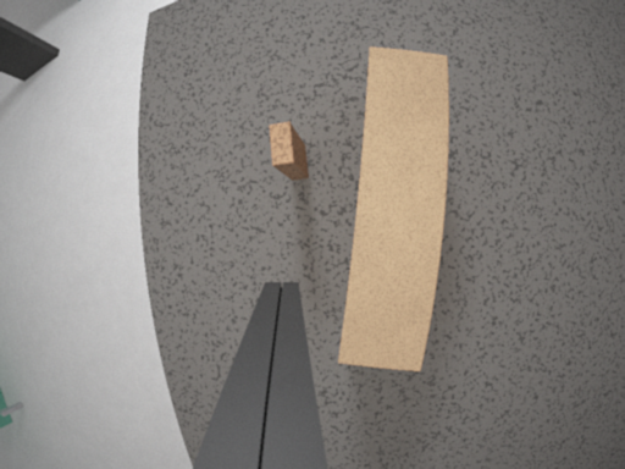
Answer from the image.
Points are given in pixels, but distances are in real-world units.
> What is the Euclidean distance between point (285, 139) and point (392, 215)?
About 8.6 centimeters
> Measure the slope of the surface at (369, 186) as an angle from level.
About 0°
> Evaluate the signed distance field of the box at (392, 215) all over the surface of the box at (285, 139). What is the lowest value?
About 4.4 centimeters
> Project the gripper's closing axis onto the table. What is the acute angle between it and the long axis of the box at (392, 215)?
About 84°
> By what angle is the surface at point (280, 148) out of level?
About 0°
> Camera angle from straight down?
About 9°
